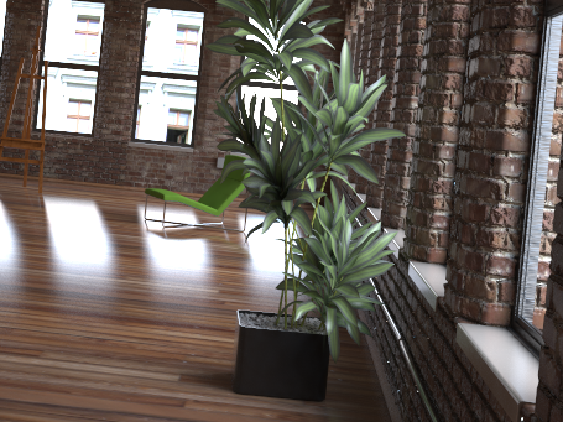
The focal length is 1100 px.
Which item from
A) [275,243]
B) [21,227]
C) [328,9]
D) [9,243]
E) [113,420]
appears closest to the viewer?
[113,420]

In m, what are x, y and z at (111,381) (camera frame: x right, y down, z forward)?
(-0.77, 0.77, 5.03)

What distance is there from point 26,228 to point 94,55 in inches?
245

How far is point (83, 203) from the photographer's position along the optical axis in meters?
13.0

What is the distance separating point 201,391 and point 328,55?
11.1m

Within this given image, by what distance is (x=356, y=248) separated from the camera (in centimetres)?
501

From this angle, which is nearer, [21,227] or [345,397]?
[345,397]

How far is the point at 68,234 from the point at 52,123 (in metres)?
6.25

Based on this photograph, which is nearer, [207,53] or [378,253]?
[378,253]

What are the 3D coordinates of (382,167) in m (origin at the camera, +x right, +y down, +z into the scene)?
(0.72, -0.31, 7.87)

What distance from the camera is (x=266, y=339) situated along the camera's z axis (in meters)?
5.04

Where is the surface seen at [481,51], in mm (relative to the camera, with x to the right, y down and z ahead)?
(647, -517, 3557)

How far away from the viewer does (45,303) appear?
6.65 metres

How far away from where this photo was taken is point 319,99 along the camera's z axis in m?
5.38

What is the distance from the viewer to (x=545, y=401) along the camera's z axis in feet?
7.70

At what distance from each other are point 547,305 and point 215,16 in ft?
44.6

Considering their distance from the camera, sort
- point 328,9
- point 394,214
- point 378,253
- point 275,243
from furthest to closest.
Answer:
1. point 328,9
2. point 275,243
3. point 394,214
4. point 378,253

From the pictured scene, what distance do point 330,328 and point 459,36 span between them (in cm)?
142

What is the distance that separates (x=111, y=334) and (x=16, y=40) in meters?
10.6

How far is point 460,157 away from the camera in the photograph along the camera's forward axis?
3775 mm

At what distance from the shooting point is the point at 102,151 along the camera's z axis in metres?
15.8

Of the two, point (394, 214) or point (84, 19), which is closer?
point (394, 214)

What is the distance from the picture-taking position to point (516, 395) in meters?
2.62
